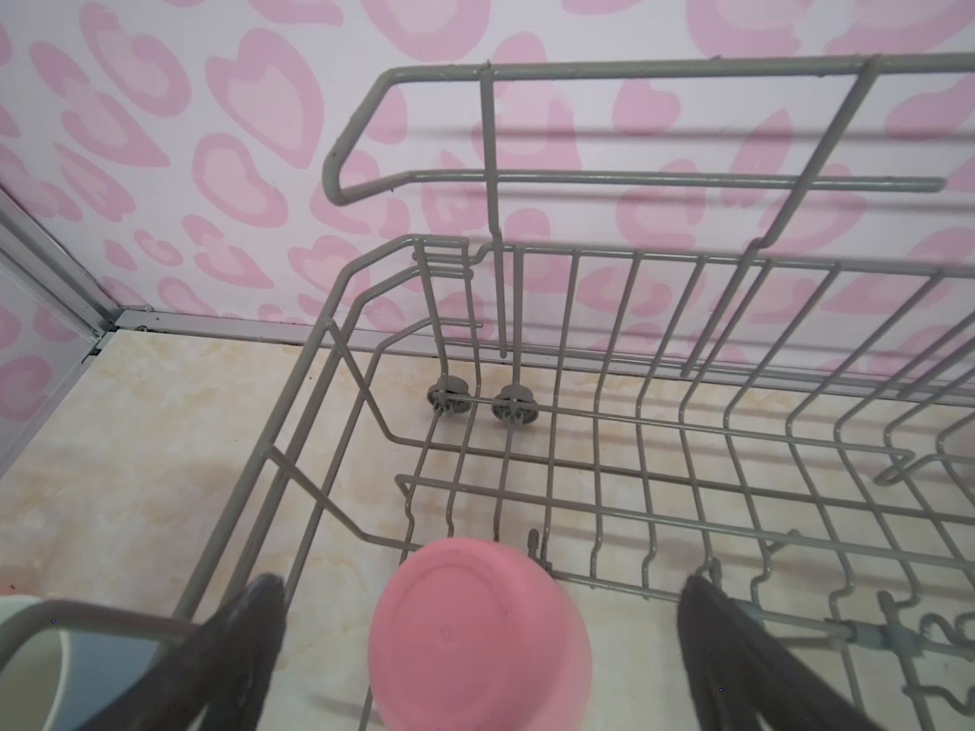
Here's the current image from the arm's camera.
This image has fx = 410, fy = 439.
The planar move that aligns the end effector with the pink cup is 0.3 centimeters right and 4.5 centimeters down.
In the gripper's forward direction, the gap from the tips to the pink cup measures 1.4 centimeters.
